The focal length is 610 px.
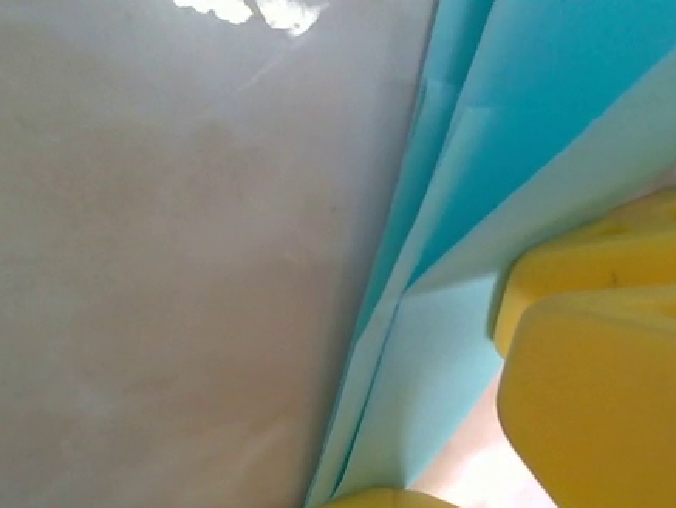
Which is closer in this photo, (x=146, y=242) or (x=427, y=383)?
(x=146, y=242)

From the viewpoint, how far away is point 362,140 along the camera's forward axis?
0.06 meters

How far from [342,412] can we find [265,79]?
1.67 inches

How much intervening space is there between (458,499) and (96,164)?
0.08 meters

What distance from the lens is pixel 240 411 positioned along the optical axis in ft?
0.23

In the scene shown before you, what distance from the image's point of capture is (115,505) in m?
0.07

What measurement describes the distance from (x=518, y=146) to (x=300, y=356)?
3.5cm

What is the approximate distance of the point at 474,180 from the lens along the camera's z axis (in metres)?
0.07

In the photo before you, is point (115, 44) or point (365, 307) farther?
point (365, 307)

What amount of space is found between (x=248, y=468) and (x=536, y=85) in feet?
0.19

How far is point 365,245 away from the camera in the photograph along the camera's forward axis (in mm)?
69

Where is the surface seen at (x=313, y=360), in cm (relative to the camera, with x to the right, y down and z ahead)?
(-0.3, 1.3, 7.3)

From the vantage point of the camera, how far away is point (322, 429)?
0.08 metres

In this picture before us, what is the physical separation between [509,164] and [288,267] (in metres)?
0.03

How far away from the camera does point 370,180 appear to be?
6.5 cm

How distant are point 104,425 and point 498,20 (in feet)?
0.19

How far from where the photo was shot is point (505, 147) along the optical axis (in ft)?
0.23

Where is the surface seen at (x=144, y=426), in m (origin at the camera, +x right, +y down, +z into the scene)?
(-0.021, 0.018, 0.065)

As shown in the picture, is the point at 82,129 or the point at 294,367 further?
the point at 294,367

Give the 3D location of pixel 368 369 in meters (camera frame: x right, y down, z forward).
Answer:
(0.004, 0.015, 0.076)

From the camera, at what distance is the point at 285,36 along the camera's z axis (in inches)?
2.16
